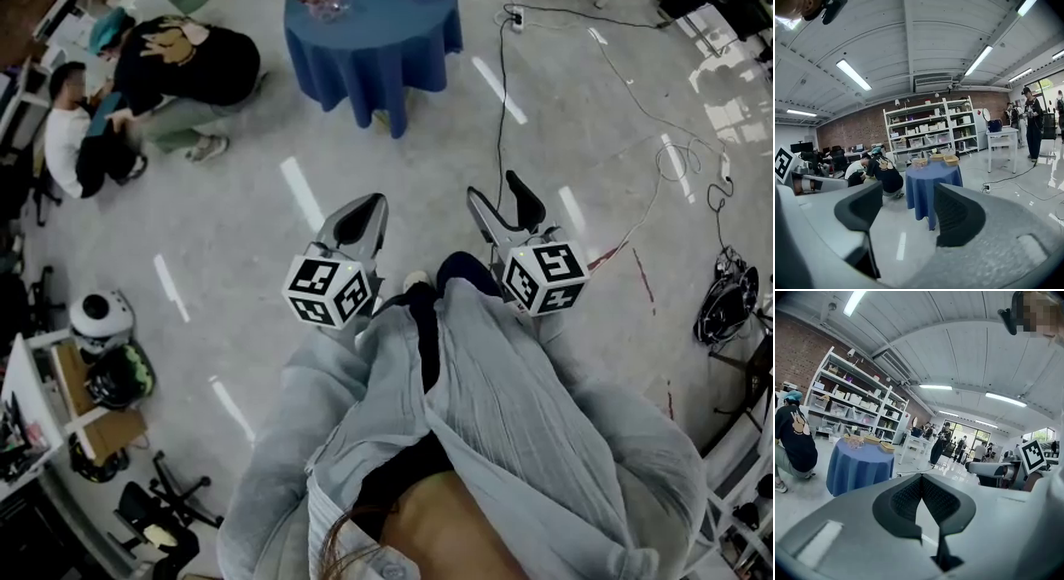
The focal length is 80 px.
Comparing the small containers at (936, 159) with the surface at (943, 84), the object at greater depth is the surface at (943, 84).
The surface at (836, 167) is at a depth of 1.91 meters.
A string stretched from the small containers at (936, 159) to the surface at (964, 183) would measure 0.94 meters.
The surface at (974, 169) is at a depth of 1.76 meters.
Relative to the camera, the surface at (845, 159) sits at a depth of 2.28 meters.
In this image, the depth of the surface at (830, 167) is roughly 2.26 meters.
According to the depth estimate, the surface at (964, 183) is 1.39 meters from the camera.
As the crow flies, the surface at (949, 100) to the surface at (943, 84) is 0.73 meters.
